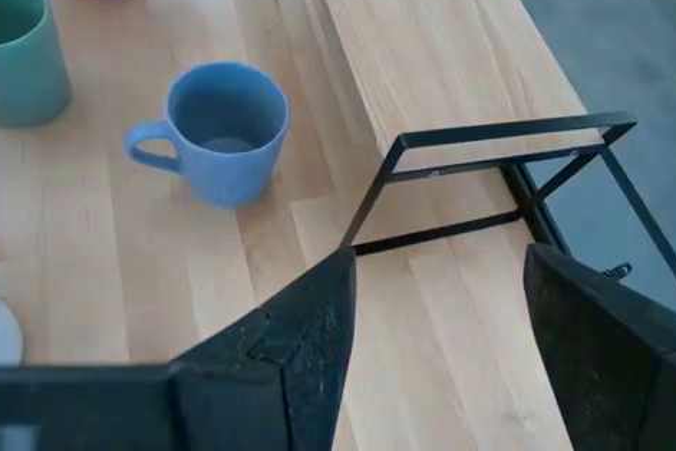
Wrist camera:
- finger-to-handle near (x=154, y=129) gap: 292 millimeters
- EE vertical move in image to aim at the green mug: Up
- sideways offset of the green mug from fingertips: 281 millimeters to the left
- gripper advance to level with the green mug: 234 millimeters
